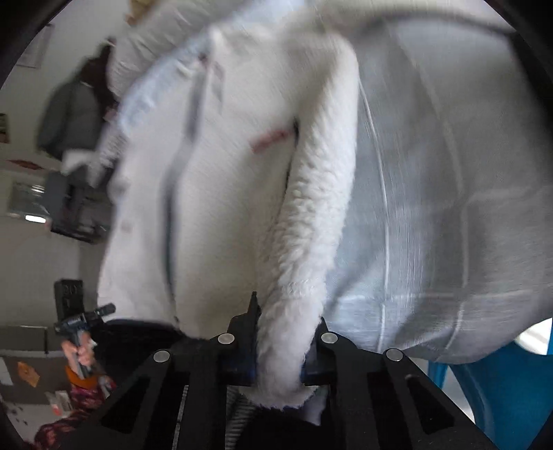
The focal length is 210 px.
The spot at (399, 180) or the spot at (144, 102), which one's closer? The spot at (399, 180).
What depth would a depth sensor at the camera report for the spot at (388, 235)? 0.165 metres.
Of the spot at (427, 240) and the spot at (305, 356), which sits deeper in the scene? The spot at (427, 240).
